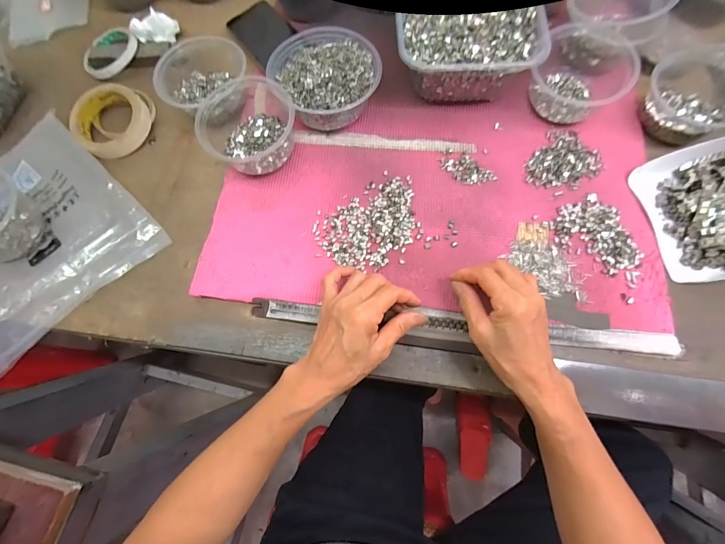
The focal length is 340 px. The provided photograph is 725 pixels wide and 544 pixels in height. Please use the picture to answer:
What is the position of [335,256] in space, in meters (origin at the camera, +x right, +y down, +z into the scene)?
(-0.032, -0.018, 0.399)

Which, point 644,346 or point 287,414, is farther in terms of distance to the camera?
point 644,346

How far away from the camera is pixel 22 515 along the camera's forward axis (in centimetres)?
36.5

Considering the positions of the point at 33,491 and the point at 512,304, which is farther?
the point at 33,491

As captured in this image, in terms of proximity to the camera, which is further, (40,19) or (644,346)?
(40,19)

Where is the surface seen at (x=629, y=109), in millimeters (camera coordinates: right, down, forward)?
(350, -213, 449)

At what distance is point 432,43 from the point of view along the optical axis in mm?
411

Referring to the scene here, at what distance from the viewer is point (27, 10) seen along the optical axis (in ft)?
1.811

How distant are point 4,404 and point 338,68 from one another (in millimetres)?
732

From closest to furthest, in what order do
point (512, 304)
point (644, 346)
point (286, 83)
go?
point (512, 304)
point (644, 346)
point (286, 83)

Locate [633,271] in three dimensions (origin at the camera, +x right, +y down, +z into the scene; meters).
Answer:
(0.299, -0.001, 0.378)

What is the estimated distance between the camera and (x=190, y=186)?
1.476 feet

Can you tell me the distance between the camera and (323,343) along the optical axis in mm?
321

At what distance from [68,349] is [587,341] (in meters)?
1.328

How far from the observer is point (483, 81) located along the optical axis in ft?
1.361

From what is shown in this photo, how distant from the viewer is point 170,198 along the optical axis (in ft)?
1.458

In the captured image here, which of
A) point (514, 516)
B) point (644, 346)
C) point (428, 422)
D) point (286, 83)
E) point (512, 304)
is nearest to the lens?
point (512, 304)

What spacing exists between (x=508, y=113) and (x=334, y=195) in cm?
25.7

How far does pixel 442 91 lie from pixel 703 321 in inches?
15.47

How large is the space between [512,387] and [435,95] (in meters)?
0.362

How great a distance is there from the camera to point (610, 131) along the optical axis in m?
0.437

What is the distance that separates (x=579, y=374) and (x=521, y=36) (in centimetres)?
39.6

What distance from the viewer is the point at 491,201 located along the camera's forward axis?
0.416 meters
